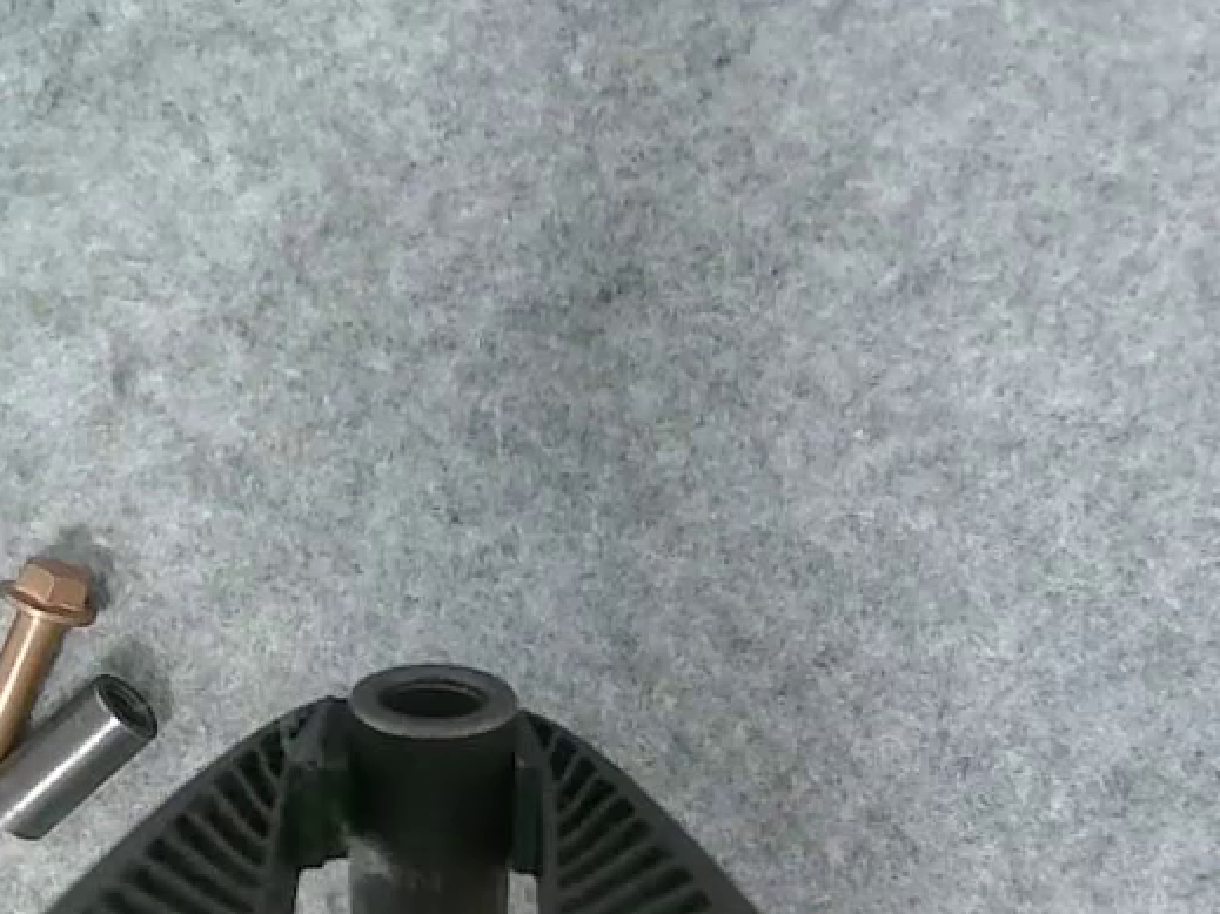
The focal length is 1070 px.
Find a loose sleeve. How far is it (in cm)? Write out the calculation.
Pixel: (71, 753)
Opposite edges: (40, 728), (95, 789)
Apparent span = √((95 - 40)² + (789 - 728)²) = 82 px
Physical span ≈ 1.7 cm
Distance = focal length · physical span / apparent span = 1070 · 1.7 / 82 = 22.2 cm
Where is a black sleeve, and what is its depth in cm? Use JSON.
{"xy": [426, 823], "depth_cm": 12.1}
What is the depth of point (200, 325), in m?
0.23
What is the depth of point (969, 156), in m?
0.21
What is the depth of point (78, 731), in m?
0.22
